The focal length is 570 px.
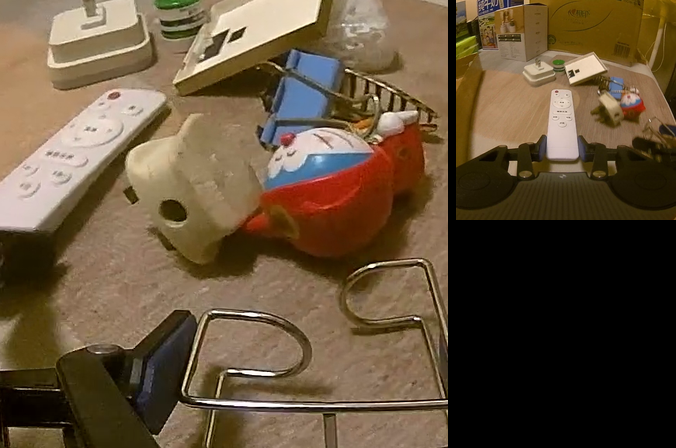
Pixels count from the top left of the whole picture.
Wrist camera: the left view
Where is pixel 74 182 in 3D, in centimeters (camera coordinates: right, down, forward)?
(-6.2, -1.6, 23.5)

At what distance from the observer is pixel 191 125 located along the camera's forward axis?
20.3 cm

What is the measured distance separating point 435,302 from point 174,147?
0.10 meters

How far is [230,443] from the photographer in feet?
0.53

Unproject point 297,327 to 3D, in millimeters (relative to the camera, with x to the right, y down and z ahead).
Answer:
(23, 34, 187)

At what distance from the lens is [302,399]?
0.17m

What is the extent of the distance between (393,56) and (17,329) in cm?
23.9

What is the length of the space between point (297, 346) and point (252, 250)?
0.05m

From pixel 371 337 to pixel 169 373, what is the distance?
0.276ft

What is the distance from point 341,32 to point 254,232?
0.14 meters

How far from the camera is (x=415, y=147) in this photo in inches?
7.95

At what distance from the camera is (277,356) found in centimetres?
18.0

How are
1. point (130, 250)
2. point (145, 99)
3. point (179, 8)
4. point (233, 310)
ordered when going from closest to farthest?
1. point (233, 310)
2. point (130, 250)
3. point (145, 99)
4. point (179, 8)

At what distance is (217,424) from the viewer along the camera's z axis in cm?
16.6

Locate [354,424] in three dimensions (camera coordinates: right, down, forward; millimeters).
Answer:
(36, 58, 156)

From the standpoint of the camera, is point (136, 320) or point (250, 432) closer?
point (250, 432)

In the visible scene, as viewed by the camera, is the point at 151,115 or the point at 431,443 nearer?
the point at 431,443

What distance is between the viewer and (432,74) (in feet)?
0.94

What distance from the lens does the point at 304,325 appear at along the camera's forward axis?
18.7 centimetres

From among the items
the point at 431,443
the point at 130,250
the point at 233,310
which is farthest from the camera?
the point at 130,250

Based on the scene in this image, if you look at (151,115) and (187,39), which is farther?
(187,39)

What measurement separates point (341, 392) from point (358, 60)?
0.621 ft

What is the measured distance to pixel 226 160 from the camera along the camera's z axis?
20.8 centimetres
